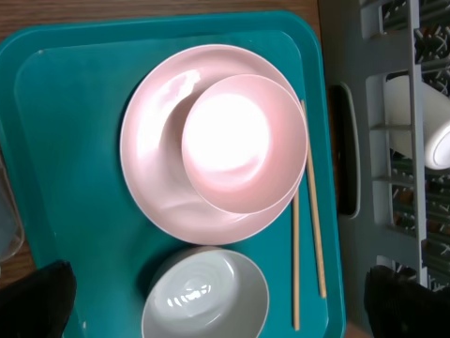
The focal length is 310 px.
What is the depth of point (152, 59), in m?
0.274
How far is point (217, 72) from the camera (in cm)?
28.2
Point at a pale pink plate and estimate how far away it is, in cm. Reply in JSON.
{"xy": [171, 203], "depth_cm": 28.3}
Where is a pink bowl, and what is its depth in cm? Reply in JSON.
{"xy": [244, 148], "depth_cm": 30.5}
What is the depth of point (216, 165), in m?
0.298
